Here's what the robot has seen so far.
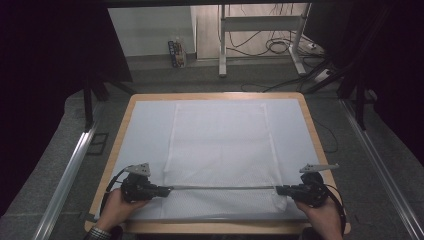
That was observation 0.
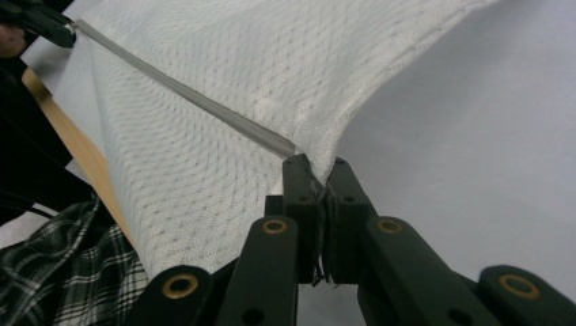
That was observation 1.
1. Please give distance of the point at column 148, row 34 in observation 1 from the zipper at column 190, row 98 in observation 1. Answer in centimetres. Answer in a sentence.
I'd say 10.5cm.
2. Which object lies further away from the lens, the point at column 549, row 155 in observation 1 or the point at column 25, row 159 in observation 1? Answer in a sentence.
The point at column 25, row 159 in observation 1 is the more distant one.
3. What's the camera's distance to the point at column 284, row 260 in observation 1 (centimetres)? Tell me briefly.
6.1cm from the camera.
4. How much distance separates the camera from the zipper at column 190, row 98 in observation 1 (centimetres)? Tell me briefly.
Close to 22.0cm.
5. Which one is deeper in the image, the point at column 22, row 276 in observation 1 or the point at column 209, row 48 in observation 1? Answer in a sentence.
The point at column 22, row 276 in observation 1 is farther.
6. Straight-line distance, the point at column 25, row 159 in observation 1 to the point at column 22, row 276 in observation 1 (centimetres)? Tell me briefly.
25.7cm or so.
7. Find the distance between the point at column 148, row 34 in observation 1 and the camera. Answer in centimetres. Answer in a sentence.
Its depth is about 27.3cm.
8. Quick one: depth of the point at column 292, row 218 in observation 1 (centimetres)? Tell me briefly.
Roughly 7.9cm.
